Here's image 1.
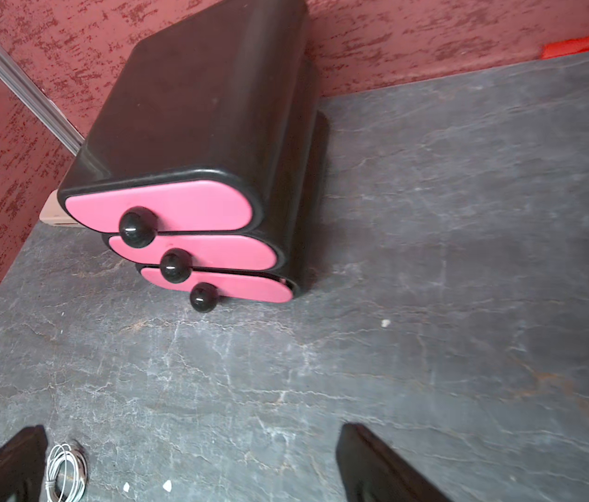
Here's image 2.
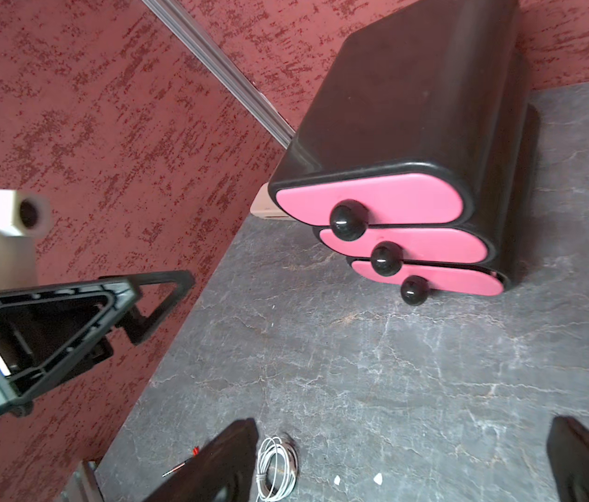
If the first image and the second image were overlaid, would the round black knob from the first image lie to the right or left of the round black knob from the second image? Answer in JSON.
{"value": "left"}

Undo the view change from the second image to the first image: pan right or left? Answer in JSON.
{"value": "left"}

